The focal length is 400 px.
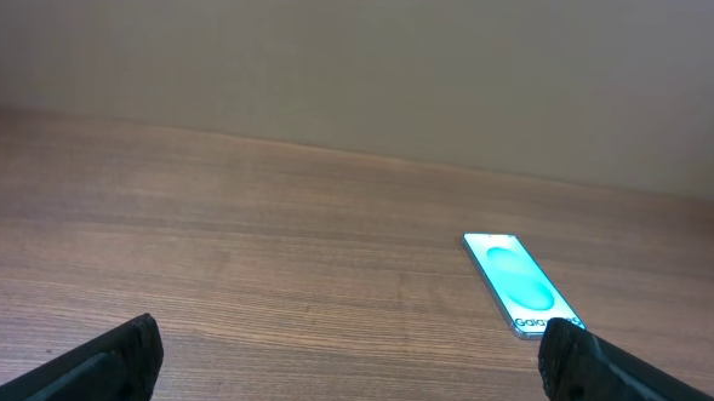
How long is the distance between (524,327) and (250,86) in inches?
18.43

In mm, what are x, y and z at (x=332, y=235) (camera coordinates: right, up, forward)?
(-26, -38, 425)

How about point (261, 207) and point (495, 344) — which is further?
point (261, 207)

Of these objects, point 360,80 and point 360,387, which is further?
point 360,80

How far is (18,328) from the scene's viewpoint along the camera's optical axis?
0.891 ft

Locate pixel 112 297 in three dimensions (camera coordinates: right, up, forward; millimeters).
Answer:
(-193, -76, 308)

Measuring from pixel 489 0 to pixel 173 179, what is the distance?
46.5 cm

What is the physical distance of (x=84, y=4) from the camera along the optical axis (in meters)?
0.508

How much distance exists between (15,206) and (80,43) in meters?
0.272

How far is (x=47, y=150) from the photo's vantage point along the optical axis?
1.584 ft

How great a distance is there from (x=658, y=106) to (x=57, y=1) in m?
0.866

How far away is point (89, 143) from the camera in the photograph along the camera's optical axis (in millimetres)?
515

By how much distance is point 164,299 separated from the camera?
31.4 centimetres

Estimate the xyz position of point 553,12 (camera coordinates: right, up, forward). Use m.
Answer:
(0.265, 0.254, 0.525)

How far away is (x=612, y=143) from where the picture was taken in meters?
0.629

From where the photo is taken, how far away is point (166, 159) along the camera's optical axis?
1.681 ft

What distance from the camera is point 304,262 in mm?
380

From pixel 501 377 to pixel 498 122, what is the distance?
1.355 feet

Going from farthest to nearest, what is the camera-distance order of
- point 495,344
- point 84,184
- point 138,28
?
point 138,28 > point 84,184 > point 495,344

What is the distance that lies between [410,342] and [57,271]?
0.295 metres

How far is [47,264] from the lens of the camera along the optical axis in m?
0.325

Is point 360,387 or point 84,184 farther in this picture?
point 84,184

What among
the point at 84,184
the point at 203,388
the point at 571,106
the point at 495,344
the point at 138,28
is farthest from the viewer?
the point at 571,106
